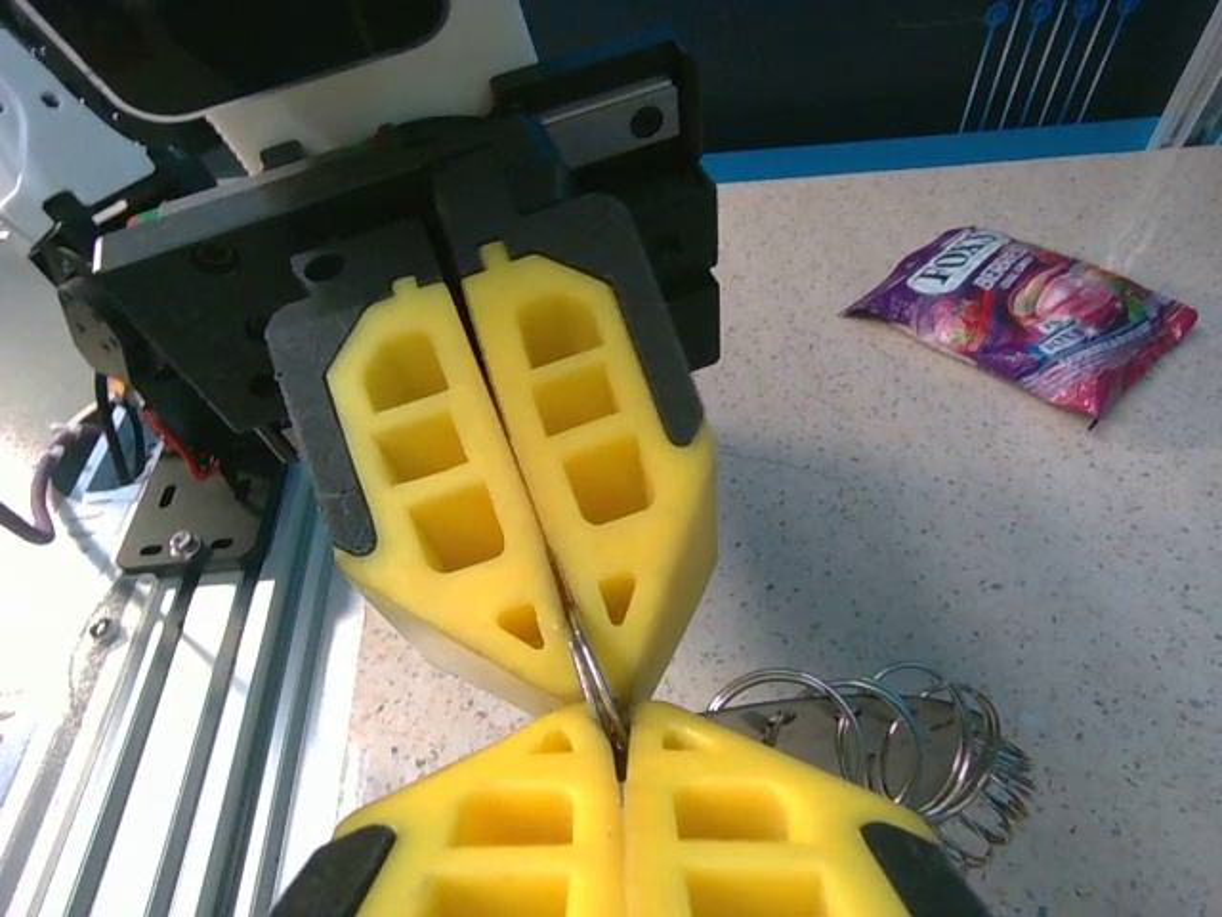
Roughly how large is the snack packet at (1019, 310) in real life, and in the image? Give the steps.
True size ≈ 15.7 cm
Edge pixels: (904, 261), (1147, 366)
Size in the image = √((1147 − 904)² + (366 − 261)²) = 265 px
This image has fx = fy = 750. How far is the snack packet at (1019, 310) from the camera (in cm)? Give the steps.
Distance from the camera = focal length × true size / size in the image = 750 × 15.7 / 265 = 44.4 cm
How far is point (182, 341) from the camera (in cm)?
11.9
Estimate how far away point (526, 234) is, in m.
0.108
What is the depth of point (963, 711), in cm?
28.9
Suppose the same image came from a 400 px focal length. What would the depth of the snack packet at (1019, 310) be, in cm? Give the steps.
Distance from the camera = focal length × true size / size in the image = 400 × 15.7 / 265 = 23.7 cm
